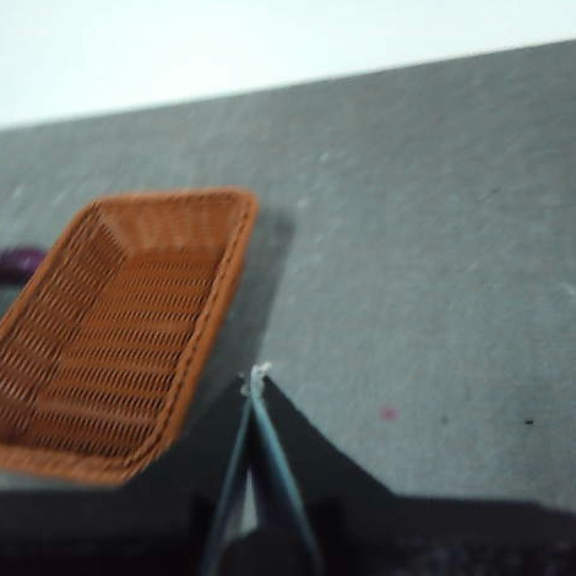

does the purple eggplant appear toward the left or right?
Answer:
Left
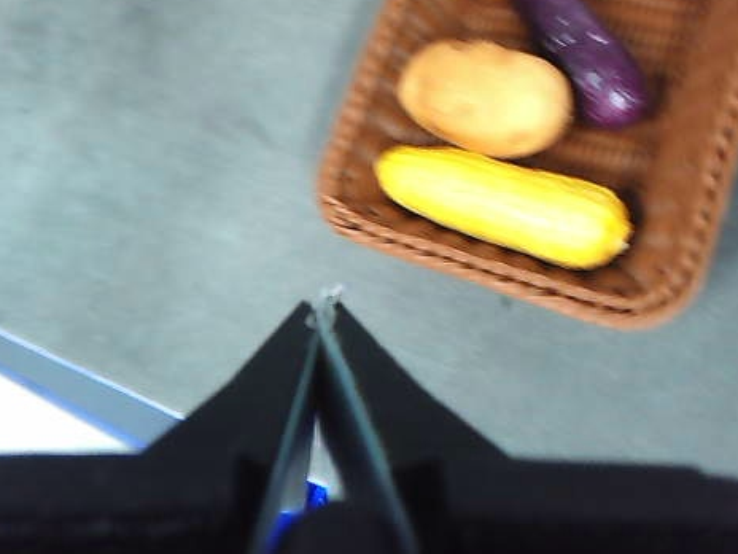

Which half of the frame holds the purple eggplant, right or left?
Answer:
Right
